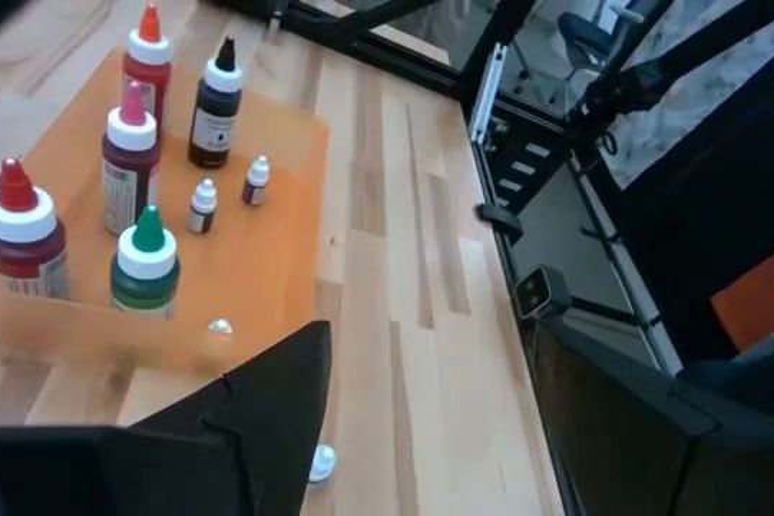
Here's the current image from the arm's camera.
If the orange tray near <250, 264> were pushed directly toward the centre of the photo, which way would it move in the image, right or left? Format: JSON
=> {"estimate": "right"}
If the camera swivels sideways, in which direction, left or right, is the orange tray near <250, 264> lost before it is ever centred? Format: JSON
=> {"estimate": "right"}
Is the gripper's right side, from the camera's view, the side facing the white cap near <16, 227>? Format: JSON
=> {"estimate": "no"}
